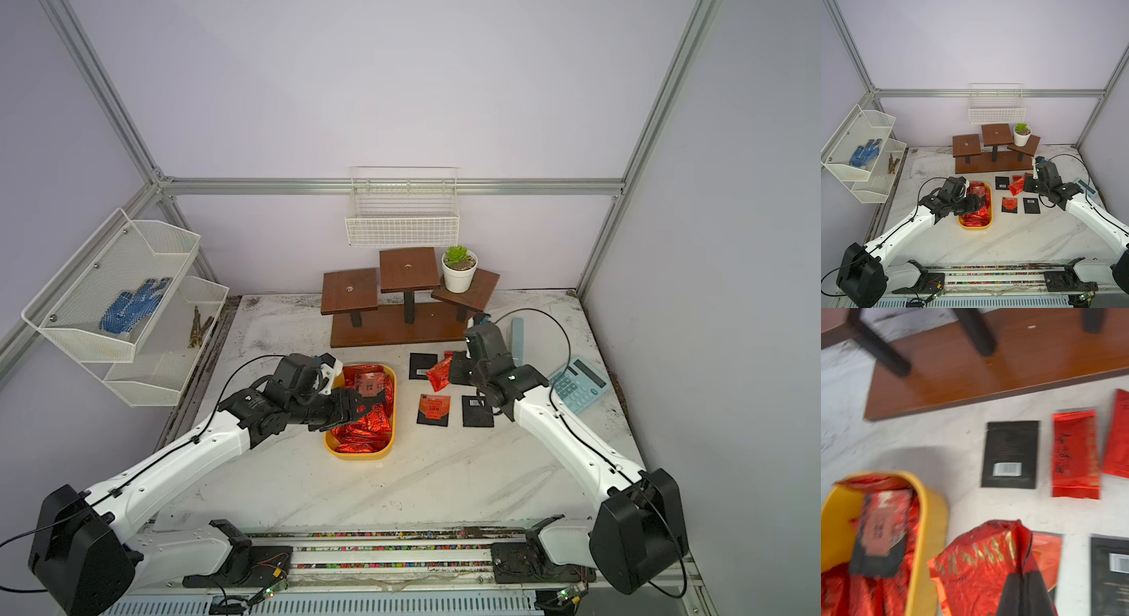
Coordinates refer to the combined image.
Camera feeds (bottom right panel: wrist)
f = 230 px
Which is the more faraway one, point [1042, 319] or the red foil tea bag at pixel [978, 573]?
Point [1042, 319].
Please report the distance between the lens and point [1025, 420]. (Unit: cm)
31.8 centimeters.
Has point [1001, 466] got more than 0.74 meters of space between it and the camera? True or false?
False.
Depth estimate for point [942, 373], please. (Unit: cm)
39.2 centimeters.
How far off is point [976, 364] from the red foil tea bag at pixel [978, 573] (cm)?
31.5 centimeters.
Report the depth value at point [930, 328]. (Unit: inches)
18.2 inches.
